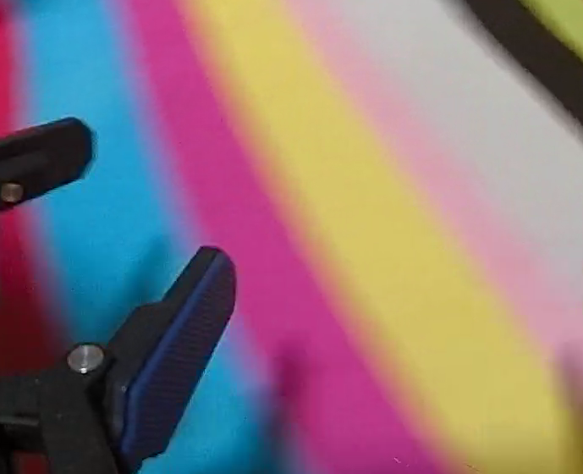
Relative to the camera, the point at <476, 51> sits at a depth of 0.24 m.
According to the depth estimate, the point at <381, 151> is 0.22 m from the camera.
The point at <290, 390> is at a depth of 0.17 m.
